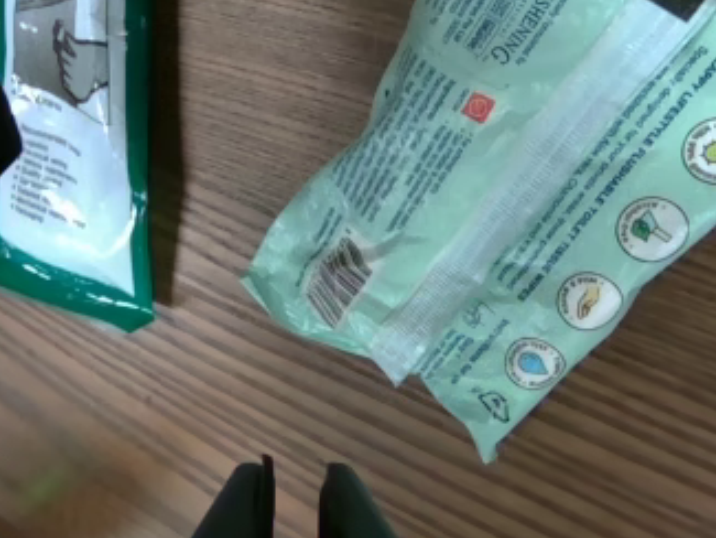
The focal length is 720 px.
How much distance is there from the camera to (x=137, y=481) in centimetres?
28.1

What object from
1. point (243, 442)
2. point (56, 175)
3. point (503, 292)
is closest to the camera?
point (503, 292)

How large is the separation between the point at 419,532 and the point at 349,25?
0.15m

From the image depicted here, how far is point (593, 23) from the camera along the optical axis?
133mm

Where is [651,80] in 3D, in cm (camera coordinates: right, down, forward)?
(5.4, -3.5, 13.5)

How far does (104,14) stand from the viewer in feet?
0.61

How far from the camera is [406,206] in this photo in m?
0.16

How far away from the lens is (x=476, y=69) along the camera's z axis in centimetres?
14.1

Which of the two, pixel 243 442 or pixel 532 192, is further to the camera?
pixel 243 442

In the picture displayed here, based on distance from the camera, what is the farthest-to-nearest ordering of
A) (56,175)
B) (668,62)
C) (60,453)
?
1. (60,453)
2. (56,175)
3. (668,62)

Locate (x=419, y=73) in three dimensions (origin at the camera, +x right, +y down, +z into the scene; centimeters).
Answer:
(1.2, -4.0, 14.6)

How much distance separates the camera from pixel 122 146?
204 mm

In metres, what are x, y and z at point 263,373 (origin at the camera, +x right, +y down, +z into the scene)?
(-0.031, 0.034, 0.232)

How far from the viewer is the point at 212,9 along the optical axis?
193mm

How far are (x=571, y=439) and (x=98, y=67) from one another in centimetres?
16.3

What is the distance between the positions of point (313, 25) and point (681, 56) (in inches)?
3.53

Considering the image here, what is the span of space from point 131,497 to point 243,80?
0.18 metres

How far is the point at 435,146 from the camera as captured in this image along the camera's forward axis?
15.0cm

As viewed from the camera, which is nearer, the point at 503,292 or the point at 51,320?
the point at 503,292

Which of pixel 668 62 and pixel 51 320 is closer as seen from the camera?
pixel 668 62

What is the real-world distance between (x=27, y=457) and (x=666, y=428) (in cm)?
26.1

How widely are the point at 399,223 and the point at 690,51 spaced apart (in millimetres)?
66

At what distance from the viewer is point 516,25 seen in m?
0.14
